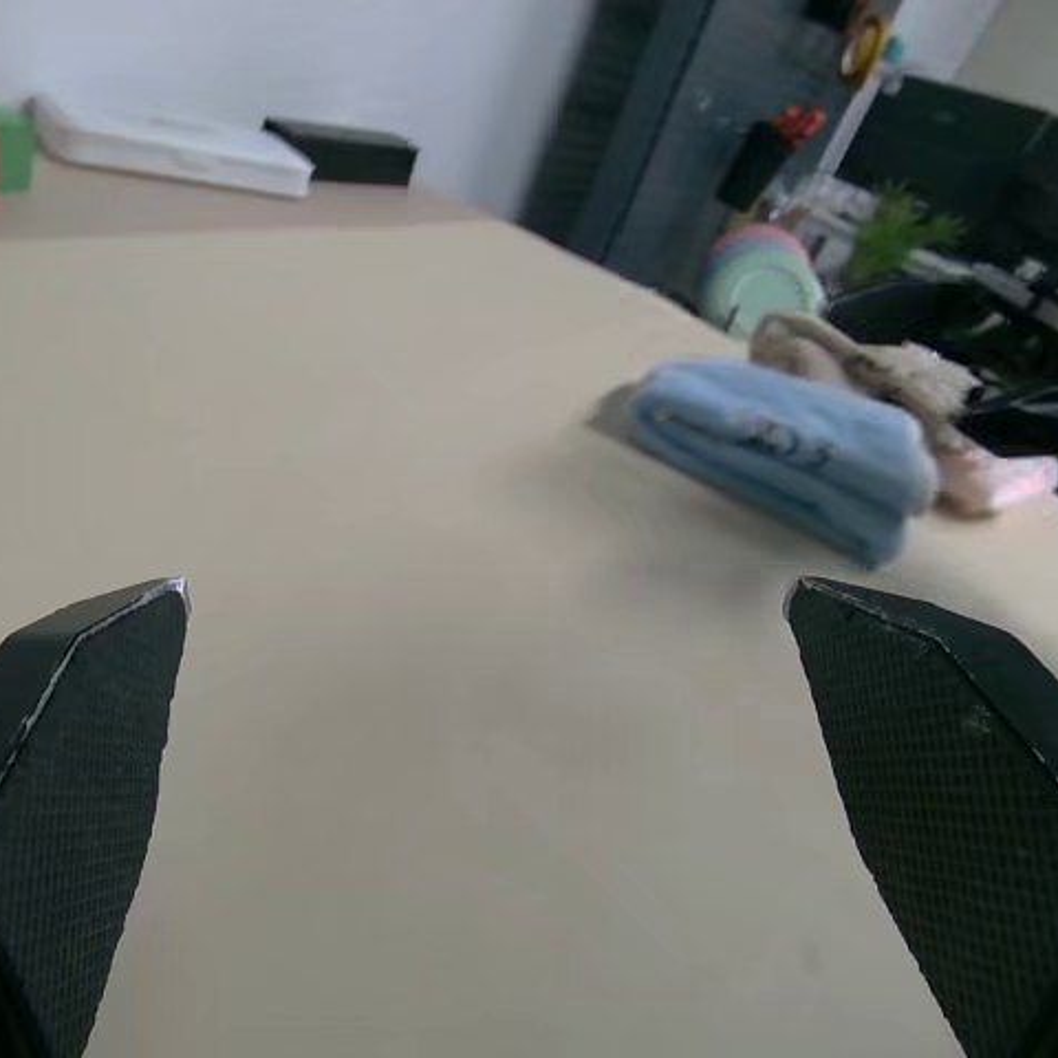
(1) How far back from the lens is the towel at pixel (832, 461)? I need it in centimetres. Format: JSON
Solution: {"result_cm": 43.6}
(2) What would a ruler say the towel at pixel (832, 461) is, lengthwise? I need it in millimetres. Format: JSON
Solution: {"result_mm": 153}
